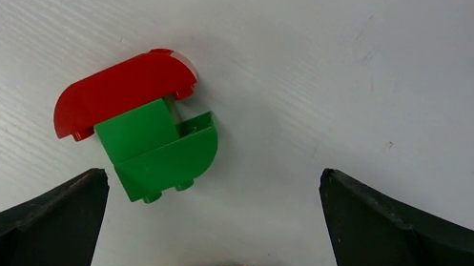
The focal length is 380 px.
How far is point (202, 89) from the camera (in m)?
0.18
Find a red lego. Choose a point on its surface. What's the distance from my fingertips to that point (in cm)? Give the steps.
Where the fingertips would meet: pixel (211, 177), depth ≈ 14.9 cm
Red lego: pixel (152, 75), depth ≈ 15.2 cm
Ahead = object depth - fingertip depth = 15.2 - 14.9 = 0.3 cm
Right of the fingertips ≈ -2.4 cm
Down from the fingertips ≈ -4.0 cm
Straight-line distance = √(ahead² + right² + down²) = √(0.3² + (-2.4)² + (-4.0)²) = 4.7 cm
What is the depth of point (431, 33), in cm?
18.2
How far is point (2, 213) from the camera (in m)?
0.10
